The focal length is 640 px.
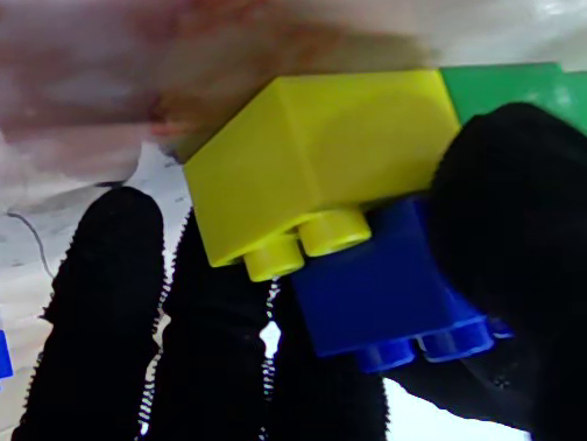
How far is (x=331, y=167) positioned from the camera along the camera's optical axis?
95 mm

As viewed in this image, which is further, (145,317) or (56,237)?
(56,237)

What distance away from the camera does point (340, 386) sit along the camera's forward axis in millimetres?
123

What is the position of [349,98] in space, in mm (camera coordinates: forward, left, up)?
(100, -8, 18)

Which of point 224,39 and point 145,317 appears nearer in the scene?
point 224,39

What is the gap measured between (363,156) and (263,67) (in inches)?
0.84

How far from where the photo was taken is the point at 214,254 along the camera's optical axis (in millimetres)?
109

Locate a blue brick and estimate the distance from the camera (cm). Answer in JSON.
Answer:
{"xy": [374, 293], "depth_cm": 10.3}

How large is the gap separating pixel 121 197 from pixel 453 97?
5.9 cm

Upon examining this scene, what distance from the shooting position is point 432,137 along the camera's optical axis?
0.352 feet

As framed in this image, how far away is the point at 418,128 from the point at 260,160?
26 mm

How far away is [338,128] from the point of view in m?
0.098

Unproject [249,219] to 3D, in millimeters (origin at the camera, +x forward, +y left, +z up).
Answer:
(101, 7, 0)

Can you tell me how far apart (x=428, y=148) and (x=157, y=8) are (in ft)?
0.178

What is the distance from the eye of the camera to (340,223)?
0.095 meters

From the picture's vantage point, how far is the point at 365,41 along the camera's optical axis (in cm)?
9.0

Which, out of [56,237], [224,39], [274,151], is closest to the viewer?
[224,39]

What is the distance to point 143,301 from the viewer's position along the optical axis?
11.0cm
